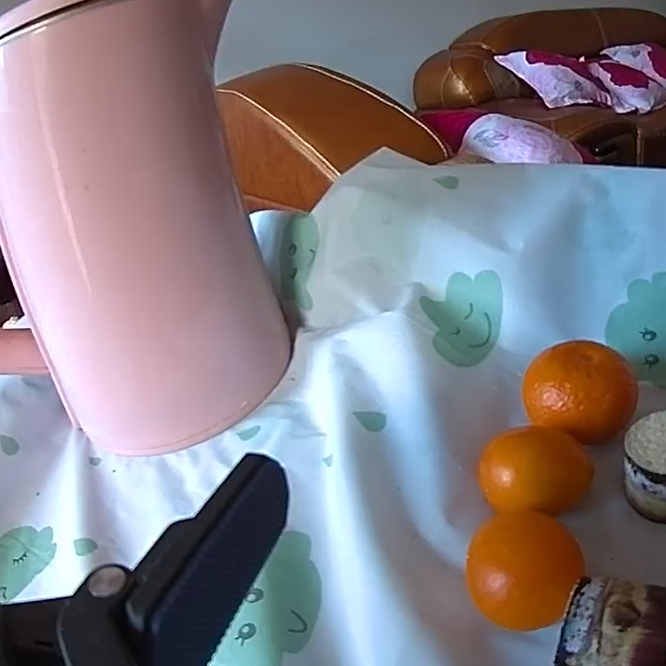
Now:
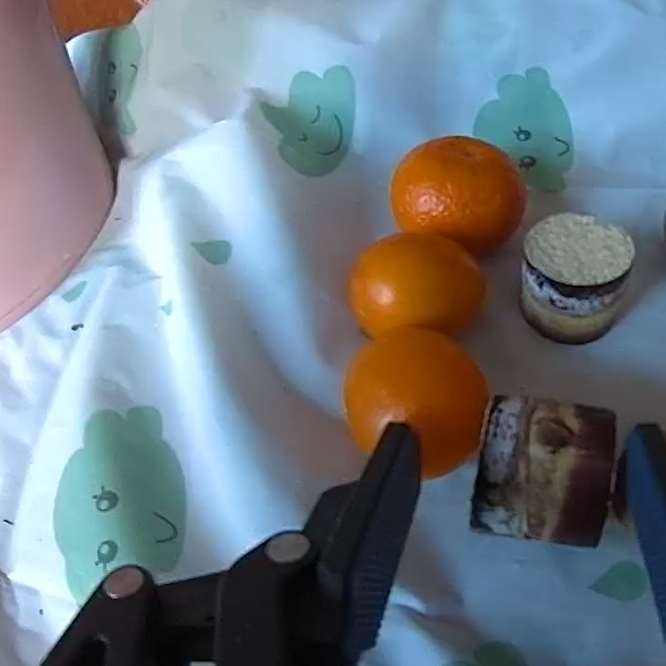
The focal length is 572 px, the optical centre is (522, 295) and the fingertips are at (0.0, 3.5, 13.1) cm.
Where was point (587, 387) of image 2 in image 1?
out of view
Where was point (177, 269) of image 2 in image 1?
[339, 429]
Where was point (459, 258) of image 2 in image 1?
[570, 450]
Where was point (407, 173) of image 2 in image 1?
[535, 372]
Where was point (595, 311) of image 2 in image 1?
out of view
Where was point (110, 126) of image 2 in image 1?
[290, 298]
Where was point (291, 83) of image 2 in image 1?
[448, 282]
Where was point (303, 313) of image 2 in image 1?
[439, 481]
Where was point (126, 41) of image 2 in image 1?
[305, 228]
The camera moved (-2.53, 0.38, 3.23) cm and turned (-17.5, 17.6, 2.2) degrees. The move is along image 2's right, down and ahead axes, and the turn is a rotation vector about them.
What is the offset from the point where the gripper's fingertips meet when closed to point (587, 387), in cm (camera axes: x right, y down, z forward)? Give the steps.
Same point in image 1: out of view, so can't triangulate
Estimated depth ≈ 16.7 cm
Right of the camera = (x - centre x) · depth / focal length = (587 - 522) · 16.7 / 572 = 1.9 cm
Down from the camera = (y - centre y) · depth / focal length = (387 - 295) · 16.7 / 572 = 2.7 cm
Offset = (right, down, depth) - fingertips = (1.9, 2.7, 16.7) - (0.0, 3.5, 13.1) = (1.9, -0.8, 3.6) cm
Between the fingers? no
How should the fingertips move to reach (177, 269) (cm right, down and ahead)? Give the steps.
Same point in image 1: (339, 429)
Lens distortion: too large to triangulate
Estimated depth ≈ 15.5 cm
Right of the camera ≈ -10.8 cm
Down from the camera ≈ -0.8 cm
Offset = (right, down, depth) - fingertips = (-10.8, -0.8, 15.5) - (0.0, 3.5, 13.1) = (-10.8, -4.3, 2.4) cm
Between the fingers? no
